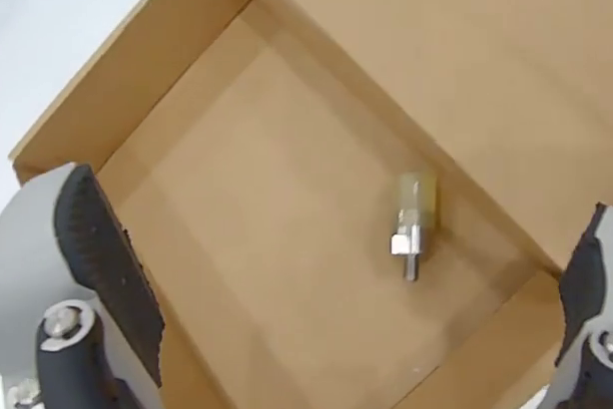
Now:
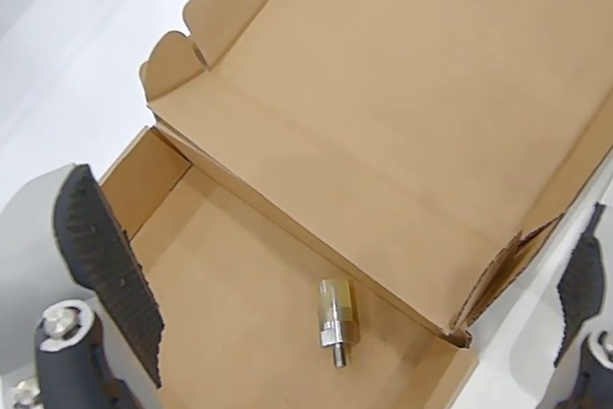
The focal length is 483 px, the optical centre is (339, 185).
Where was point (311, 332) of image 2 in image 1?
[380, 232]
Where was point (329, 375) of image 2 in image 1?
[397, 286]
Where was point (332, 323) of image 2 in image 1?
[408, 228]
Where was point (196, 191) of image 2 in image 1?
[256, 33]
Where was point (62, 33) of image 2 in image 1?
out of view
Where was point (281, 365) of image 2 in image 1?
[339, 262]
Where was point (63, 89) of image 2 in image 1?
out of view
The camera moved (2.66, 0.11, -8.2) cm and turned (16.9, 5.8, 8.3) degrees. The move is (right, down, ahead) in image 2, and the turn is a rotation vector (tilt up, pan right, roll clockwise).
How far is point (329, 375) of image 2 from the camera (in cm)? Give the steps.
In image 1: (397, 286)
Lens distortion: small
Without the rotation = (397, 286) rotated by (-16.9, -5.8, -8.3) degrees = (378, 440)
Parallax in y = 440 − 375 = 65 px
Pixels from centre = 440 − 185 = 255 px
Depth = (focal length × move down − pixels from centre × move ahead) / parallax = (483 × 0.11 − 255 × (-8.2)) / 65 = (53.13 − (-2091)) / 65 = 2144.13 / 65 = 33.0 cm
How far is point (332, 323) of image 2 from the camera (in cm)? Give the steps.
In image 1: (408, 228)
Lens distortion: small
Without the rotation = (408, 228) rotated by (-16.9, -5.8, -8.3) degrees = (378, 370)
Parallax in y = 370 − 323 = 47 px
Pixels from centre = 370 − 185 = 185 px
Depth = (focal length × move down − pixels from centre × move ahead) / parallax = (483 × 0.11 − 185 × (-8.2)) / 47 = (53.13 − (-1517)) / 47 = 1570.13 / 47 = 33.4 cm
